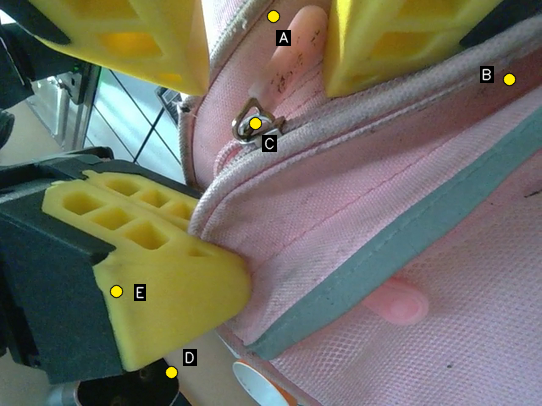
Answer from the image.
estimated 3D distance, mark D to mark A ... 17 centimetres
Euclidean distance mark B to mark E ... 10 centimetres
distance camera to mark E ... 8 centimetres
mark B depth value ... 7 centimetres
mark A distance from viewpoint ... 9 centimetres
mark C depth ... 9 centimetres
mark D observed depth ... 17 centimetres
